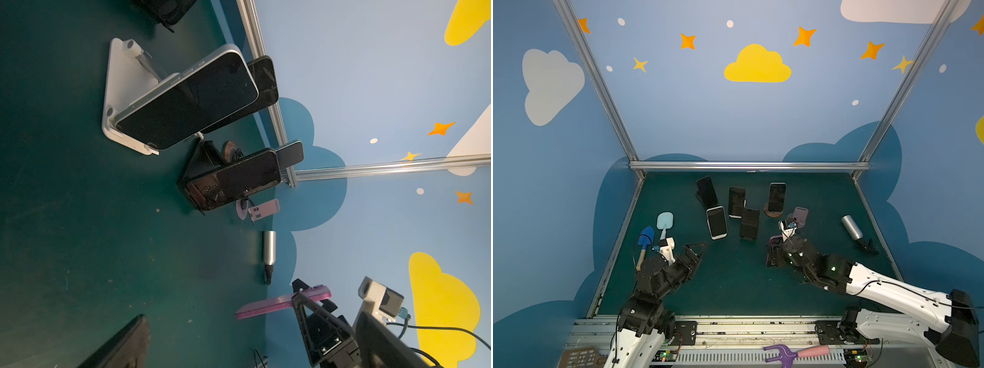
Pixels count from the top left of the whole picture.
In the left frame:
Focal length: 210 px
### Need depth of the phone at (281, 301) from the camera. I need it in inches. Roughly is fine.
approx. 12 in

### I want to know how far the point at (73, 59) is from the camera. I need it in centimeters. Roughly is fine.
approx. 21 cm

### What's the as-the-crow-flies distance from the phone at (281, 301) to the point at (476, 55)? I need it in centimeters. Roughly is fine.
approx. 73 cm

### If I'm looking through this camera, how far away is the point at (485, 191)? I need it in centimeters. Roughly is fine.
approx. 77 cm

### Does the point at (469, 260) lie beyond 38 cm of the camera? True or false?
true

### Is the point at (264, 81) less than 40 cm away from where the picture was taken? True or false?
true

